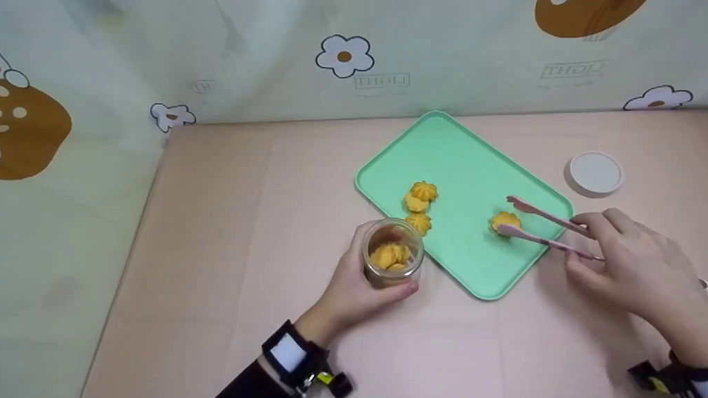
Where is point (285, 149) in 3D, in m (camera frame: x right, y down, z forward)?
(-0.130, -0.092, 0.691)

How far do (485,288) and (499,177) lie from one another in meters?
0.192

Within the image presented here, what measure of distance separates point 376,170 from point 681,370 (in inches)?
18.16

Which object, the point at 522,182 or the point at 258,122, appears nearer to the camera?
the point at 522,182

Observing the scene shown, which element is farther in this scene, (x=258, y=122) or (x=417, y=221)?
(x=258, y=122)

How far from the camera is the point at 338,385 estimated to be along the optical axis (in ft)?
1.522

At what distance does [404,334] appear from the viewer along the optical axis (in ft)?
1.681

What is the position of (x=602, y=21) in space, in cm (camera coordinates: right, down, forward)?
(32.2, -22.8, 47.1)

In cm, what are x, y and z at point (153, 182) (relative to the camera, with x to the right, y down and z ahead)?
(-37.7, -3.0, 68.9)

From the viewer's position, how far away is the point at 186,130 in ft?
2.433

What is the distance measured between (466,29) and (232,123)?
1.527 ft

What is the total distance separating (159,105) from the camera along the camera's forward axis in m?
0.687

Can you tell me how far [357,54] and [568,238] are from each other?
0.422 meters

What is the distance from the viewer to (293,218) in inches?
24.58

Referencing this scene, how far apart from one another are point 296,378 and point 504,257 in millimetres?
343

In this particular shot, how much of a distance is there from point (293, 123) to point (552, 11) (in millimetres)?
467

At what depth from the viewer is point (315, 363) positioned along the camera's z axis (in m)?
0.460

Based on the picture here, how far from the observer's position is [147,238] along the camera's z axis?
625 millimetres

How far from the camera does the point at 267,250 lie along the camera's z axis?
0.607 m

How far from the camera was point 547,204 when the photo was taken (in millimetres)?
569
